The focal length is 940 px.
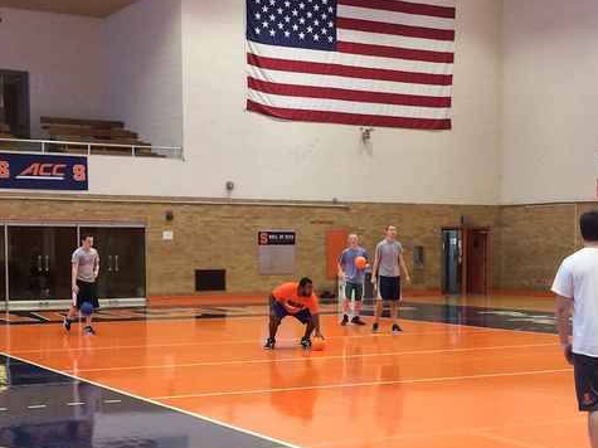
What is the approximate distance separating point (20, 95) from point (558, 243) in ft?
66.5

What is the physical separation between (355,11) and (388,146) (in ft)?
16.7

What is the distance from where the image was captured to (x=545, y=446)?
8.02 m

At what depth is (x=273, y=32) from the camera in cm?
3241

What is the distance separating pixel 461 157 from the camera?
36077mm

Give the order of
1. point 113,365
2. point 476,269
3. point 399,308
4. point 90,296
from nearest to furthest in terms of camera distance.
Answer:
point 113,365
point 90,296
point 399,308
point 476,269

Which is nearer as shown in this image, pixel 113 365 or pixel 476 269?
pixel 113 365

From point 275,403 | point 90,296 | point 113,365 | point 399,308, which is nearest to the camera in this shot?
point 275,403

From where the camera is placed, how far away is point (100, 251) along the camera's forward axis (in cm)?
3040

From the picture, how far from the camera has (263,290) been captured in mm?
32978

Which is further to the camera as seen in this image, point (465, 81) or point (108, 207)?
point (465, 81)

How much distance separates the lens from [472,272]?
37.3 m

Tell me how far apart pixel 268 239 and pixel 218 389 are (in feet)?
70.2

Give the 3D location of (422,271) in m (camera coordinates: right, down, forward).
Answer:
(4.69, 1.80, 35.43)

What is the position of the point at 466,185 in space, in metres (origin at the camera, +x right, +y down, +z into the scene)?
(6.56, -1.50, 36.29)

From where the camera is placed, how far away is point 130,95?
112 feet

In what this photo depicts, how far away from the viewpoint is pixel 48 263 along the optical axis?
98.3ft

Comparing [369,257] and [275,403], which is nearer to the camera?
[275,403]

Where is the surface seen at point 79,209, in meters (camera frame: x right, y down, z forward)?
(-6.83, -0.47, 30.00)

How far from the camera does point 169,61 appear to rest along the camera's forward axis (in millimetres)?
31765

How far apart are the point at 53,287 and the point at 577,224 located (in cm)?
1774

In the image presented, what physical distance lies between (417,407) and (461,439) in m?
1.77

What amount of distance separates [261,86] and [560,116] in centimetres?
1112
